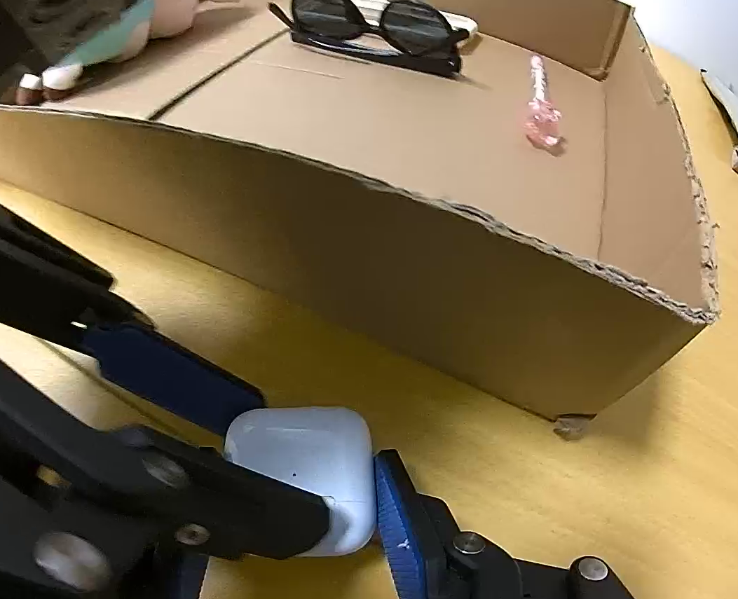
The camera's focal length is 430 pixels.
[request] How far off is the spot at (325, 570) from whoever took this picture?
[reply] 0.111 m.
[request] Quick one: depth of the spot at (32, 209)?
[reply] 0.191 m.
[request] Is the spot at (333, 146) more remote from the camera than the spot at (401, 24)? (yes/no)
[reply] No.
[request] Can you tell how far the spot at (484, 476) is from the camera?
[reply] 0.132 m.
[request] How far into the scene is the spot at (350, 24), counting from the camera?
[reply] 0.278 m.
